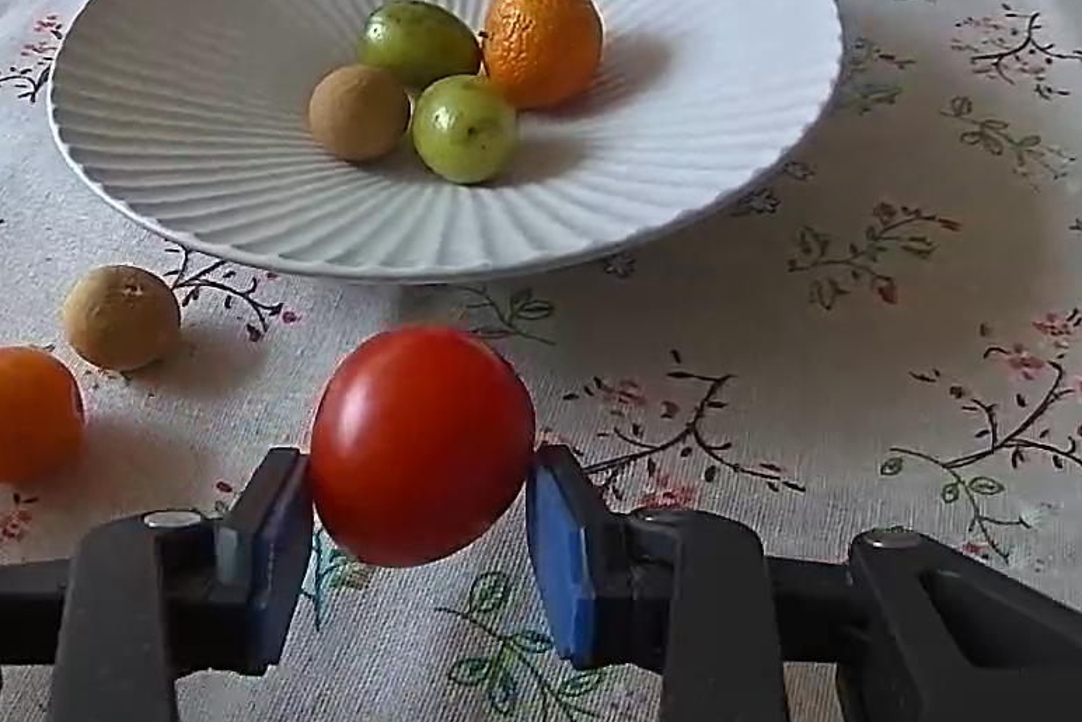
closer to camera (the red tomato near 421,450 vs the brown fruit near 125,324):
red tomato
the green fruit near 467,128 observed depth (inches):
9.7
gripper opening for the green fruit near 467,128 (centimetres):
2.7
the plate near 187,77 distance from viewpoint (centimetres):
28.2
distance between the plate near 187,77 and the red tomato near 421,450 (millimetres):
180
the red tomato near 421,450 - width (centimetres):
2.9
